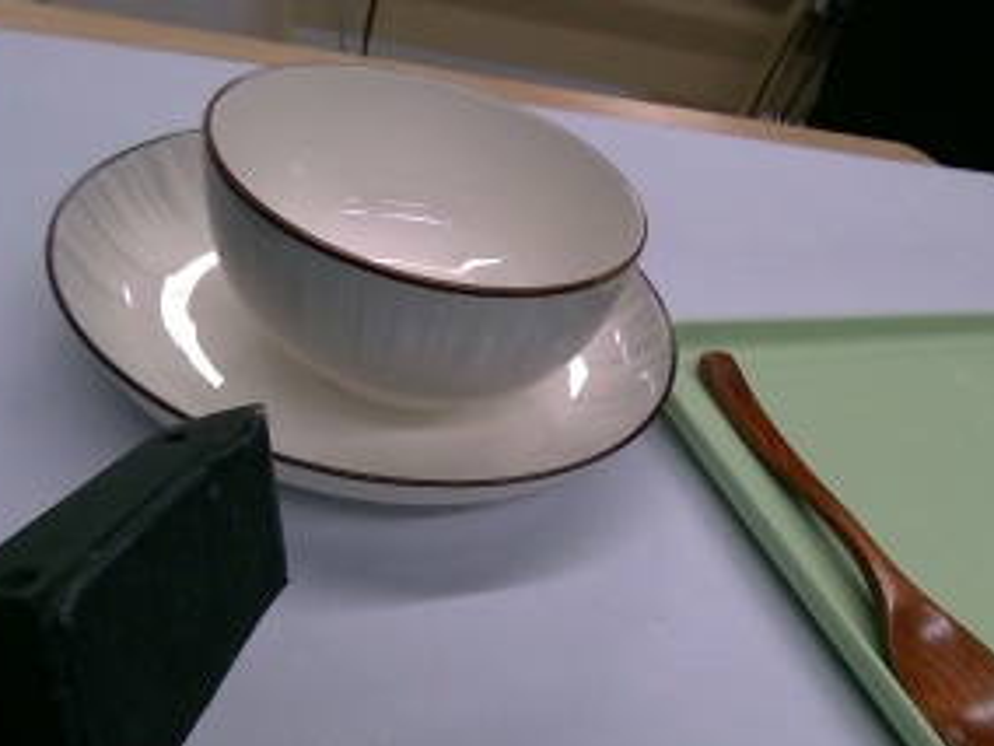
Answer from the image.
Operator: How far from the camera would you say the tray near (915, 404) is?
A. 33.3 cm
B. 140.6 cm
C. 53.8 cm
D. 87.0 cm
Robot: A
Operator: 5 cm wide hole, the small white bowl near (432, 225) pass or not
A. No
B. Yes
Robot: A
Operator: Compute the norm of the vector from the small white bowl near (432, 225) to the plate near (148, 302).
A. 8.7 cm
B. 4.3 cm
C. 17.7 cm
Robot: A
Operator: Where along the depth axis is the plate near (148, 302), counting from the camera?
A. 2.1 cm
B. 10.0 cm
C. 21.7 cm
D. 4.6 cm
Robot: C
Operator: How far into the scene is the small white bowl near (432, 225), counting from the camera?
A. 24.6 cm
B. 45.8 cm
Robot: A
